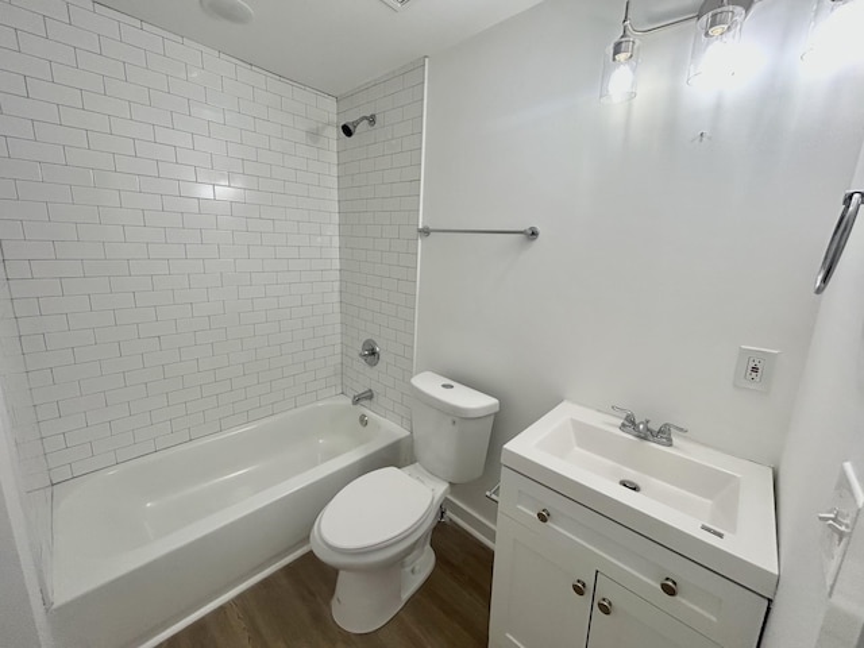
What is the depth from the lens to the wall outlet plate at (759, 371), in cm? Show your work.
Edges: (759, 347), (752, 390)
Physical span across the view ≈ 12.4 cm
Span in the image = sqrt((759 - 752)^2 + (390 - 347)^2) = 44 px
Focal length ≈ 350 px
Depth = focal length * physical span / span in the image = 350 * 12.4 / 44 = 98.6 cm
